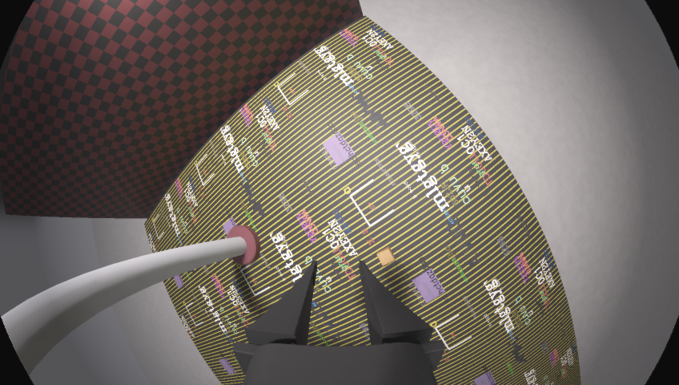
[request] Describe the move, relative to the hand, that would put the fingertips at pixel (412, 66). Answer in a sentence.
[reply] Move 15.7 cm right, 26.7 cm up and 29.0 cm forward.
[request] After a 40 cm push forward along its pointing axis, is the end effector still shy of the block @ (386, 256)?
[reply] no
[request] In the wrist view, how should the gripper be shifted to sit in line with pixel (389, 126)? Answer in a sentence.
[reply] Correction is 9.9 cm right and 13.2 cm up.
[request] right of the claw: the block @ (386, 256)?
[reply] yes
